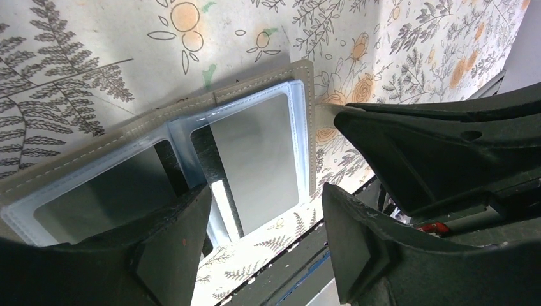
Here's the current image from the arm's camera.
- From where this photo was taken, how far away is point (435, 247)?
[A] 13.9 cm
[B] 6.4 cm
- B
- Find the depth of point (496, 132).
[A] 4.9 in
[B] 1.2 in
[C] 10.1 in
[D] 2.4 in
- A
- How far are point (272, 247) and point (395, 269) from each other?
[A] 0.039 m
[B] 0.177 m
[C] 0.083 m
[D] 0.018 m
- B
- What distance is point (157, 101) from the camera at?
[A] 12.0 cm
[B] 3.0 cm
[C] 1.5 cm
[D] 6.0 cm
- A
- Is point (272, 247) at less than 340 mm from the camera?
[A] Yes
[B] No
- A
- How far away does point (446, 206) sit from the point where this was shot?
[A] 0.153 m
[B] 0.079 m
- A
